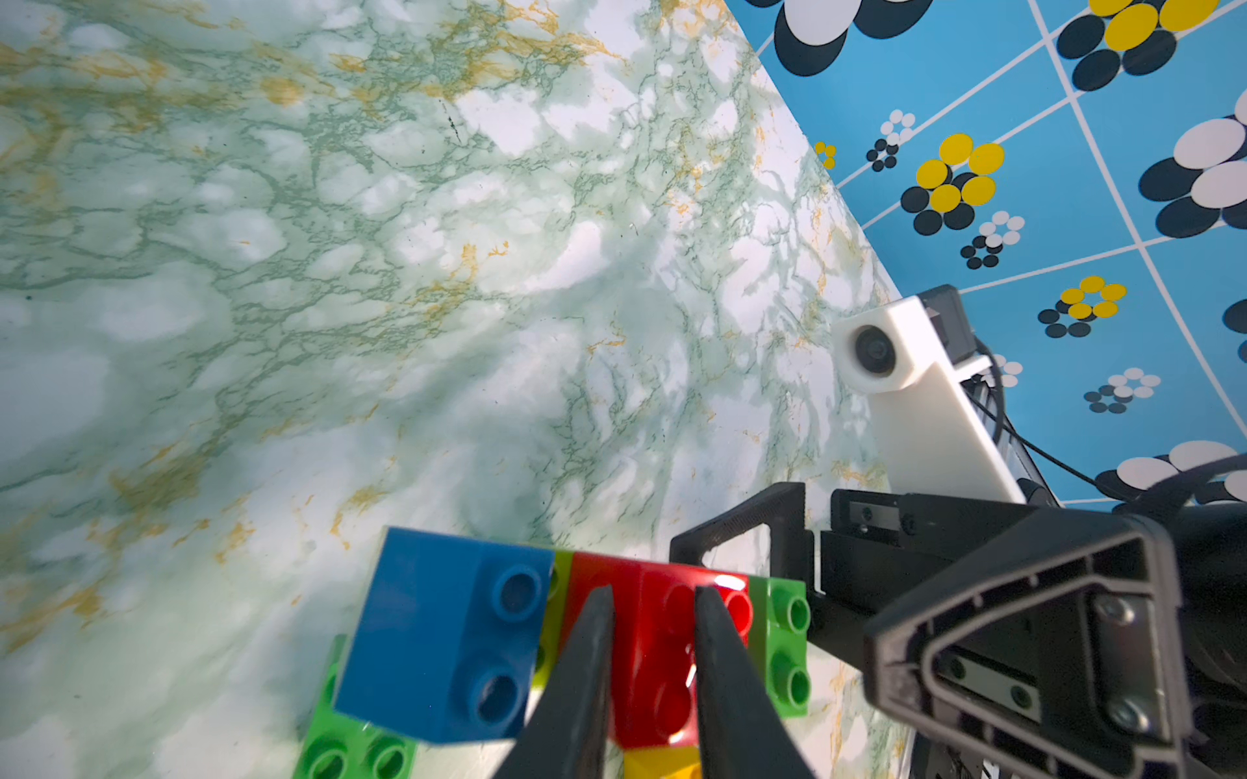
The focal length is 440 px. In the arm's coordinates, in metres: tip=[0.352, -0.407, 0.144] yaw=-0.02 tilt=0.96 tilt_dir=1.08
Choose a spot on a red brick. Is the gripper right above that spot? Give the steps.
Red brick: pixel (657, 635)
Going straight down, the gripper lands at: (643, 612)
Error right in the picture ≈ 0.001 m
Error up in the picture ≈ -0.004 m
Picture right, in the arm's axes = (cos(yaw), sin(yaw)) = (cos(-0.02), sin(-0.02)) = (1.000, -0.020)
Picture up, in the arm's axes = (-sin(yaw), cos(yaw)) = (0.020, 1.000)
Move = error right × picture right + error up × picture up = 0.001 × (1.000, -0.020) + (-0.004) × (0.020, 1.000) = (0.001, -0.004) m
Goal = tip + move = (0.352, -0.407) + (0.001, -0.004) = (0.353, -0.411) m
Distance to move = √(0.001² + (-0.004)²) = 0.004 m
Lined up (within 0.02 m)? 0.004 < 0.02, so yes
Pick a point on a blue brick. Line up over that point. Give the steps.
Blue brick: pixel (438, 627)
Going straight down, the gripper lands at: (643, 612)
Error right in the picture ≈ -0.040 m
Error up in the picture ≈ -0.001 m
Picture right, in the arm's axes = (cos(yaw), sin(yaw)) = (cos(-0.02), sin(-0.02)) = (1.000, -0.020)
Picture up, in the arm's axes = (-sin(yaw), cos(yaw)) = (0.020, 1.000)
Move = error right × picture right + error up × picture up = -0.040 × (1.000, -0.020) + (-0.001) × (0.020, 1.000) = (-0.040, 0.000) m
Goal = tip + move = (0.352, -0.407) + (-0.040, 0.000) = (0.312, -0.407) m
Distance to move = √((-0.040)² + 0.000²) = 0.040 m
Already lined up (within 0.02 m)? 0.040 ≥ 0.02, so no
